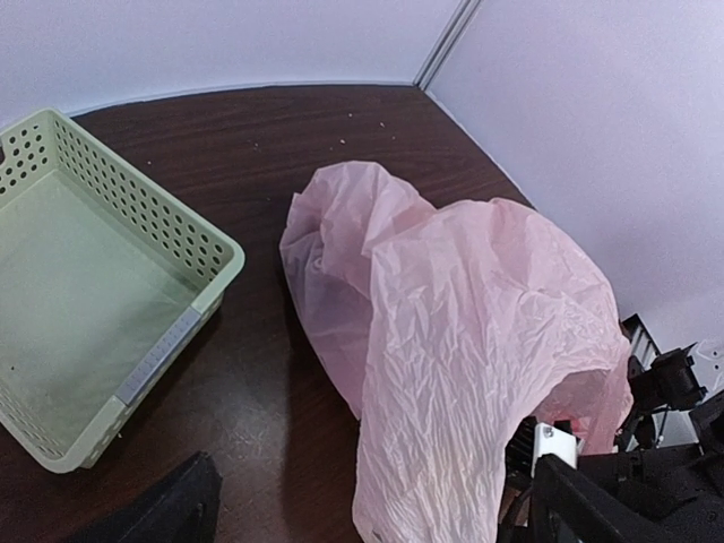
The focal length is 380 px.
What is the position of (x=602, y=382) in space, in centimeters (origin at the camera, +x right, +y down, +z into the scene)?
(21.8, 9.5, 30.7)

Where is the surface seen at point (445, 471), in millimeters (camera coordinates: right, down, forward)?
(33, 84, 155)

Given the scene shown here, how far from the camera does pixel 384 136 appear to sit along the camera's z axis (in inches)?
23.62

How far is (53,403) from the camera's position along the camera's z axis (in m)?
0.219

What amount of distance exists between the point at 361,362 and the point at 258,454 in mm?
114

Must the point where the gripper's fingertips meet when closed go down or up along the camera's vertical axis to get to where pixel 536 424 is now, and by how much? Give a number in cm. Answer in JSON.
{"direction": "down", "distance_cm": 3.3}

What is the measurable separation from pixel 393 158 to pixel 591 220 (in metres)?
0.409

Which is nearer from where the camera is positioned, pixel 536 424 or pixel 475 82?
pixel 536 424

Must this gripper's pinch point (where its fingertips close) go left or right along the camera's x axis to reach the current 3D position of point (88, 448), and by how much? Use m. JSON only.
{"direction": "left", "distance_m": 0.164}

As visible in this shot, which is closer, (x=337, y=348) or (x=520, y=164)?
(x=337, y=348)

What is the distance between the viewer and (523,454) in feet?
0.609

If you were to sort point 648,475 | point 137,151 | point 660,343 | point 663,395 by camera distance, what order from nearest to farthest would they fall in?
1. point 648,475
2. point 137,151
3. point 663,395
4. point 660,343

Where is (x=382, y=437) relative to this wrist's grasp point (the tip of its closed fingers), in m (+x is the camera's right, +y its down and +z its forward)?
(0.004, 0.020, 0.077)

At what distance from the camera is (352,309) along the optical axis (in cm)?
29.2

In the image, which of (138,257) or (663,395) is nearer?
(138,257)

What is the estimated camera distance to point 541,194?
71.7 centimetres

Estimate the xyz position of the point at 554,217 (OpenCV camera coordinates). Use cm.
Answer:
(37.5, -13.3, 71.1)

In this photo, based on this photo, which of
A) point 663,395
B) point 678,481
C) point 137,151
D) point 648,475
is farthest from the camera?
point 663,395

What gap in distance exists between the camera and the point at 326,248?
0.985 ft

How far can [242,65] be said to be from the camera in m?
0.513

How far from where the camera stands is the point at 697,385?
36.3 cm

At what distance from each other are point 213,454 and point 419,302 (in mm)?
205

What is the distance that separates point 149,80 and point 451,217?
0.479 m

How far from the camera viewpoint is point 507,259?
270 millimetres

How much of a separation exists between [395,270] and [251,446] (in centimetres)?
18.9

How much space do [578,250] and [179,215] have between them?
1.163 feet

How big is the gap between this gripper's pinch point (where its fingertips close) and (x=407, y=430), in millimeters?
76
